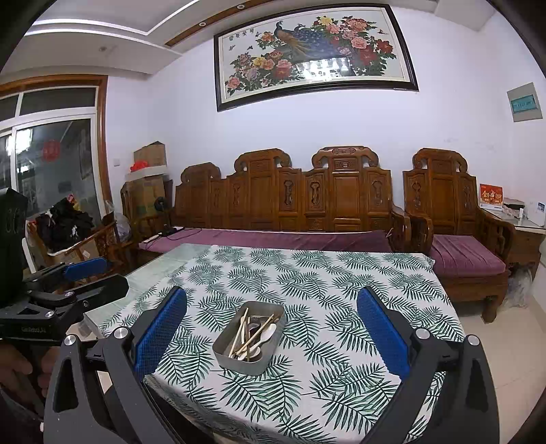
I want to know how far the rectangular metal tin seen at [239, 359] is from the camera.
~0.39 meters.
How much farther into the scene does point [282, 101] lie than point [251, 388]?
~1.20 meters.
depth from camera for point [331, 197]
~1.55 meters.
How much distance separates the camera from point [320, 70]?
~1.32 meters.
How far is point [350, 142] from me, looking through this camera?
~1.45 meters.
